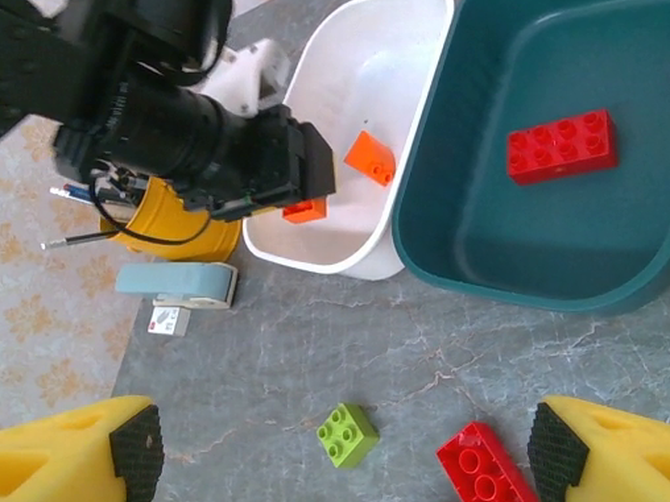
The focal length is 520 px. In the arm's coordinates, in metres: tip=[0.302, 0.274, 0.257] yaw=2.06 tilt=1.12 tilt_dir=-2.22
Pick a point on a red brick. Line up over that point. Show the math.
Red brick: pixel (491, 485)
Going straight down, the gripper lands at: (664, 475)
Error right in the picture ≈ -0.085 m
Error up in the picture ≈ -0.002 m
Picture right, in the arm's axes = (cos(yaw), sin(yaw)) = (cos(2.06), sin(2.06)) = (-0.470, 0.883)
Picture up, in the arm's axes = (-sin(yaw), cos(yaw)) = (-0.883, -0.470)
Move = error right × picture right + error up × picture up = -0.085 × (-0.470, 0.883) + (-0.002) × (-0.883, -0.470) = (0.042, -0.074) m
Goal = tip + move = (0.302, 0.274) + (0.042, -0.074) = (0.344, 0.200) m
Distance to move = √(0.042² + (-0.074)²) = 0.085 m
Lined up before the move (within 0.02 m)? 0.085 ≥ 0.02, so no
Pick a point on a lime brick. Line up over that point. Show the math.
Lime brick: pixel (347, 434)
Going straight down, the gripper lands at: (664, 475)
Error right in the picture ≈ -0.184 m
Error up in the picture ≈ 0.033 m
Picture right, in the arm's axes = (cos(yaw), sin(yaw)) = (cos(2.06), sin(2.06)) = (-0.470, 0.883)
Picture up, in the arm's axes = (-sin(yaw), cos(yaw)) = (-0.883, -0.470)
Move = error right × picture right + error up × picture up = -0.184 × (-0.470, 0.883) + 0.033 × (-0.883, -0.470) = (0.057, -0.178) m
Goal = tip + move = (0.302, 0.274) + (0.057, -0.178) = (0.359, 0.096) m
Distance to move = √(0.057² + (-0.178)²) = 0.187 m
Lined up before the move (within 0.02 m)? 0.187 ≥ 0.02, so no
